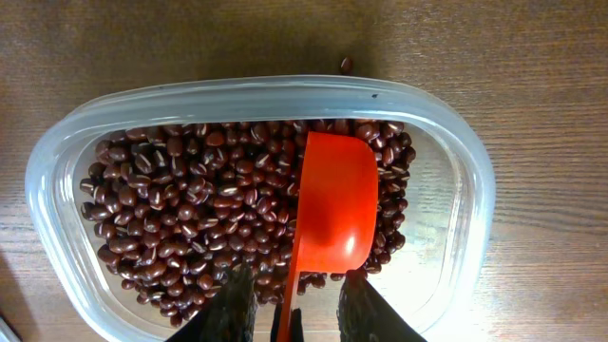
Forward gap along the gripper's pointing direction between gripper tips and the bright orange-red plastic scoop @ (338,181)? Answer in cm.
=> Around 3.0 cm.
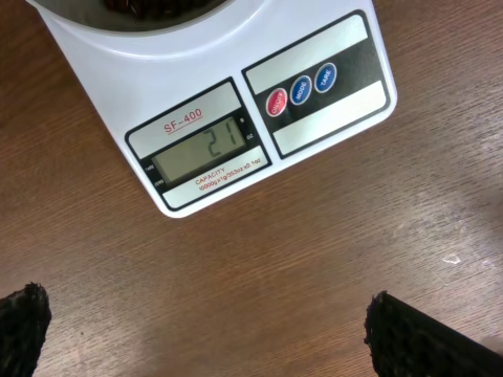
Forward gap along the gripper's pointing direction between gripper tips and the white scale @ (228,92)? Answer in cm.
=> Around 11.8 cm.
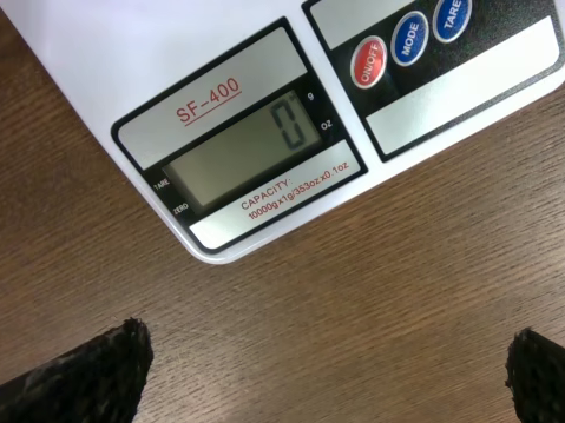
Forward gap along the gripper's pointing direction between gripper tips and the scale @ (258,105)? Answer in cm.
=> Around 5.6 cm.
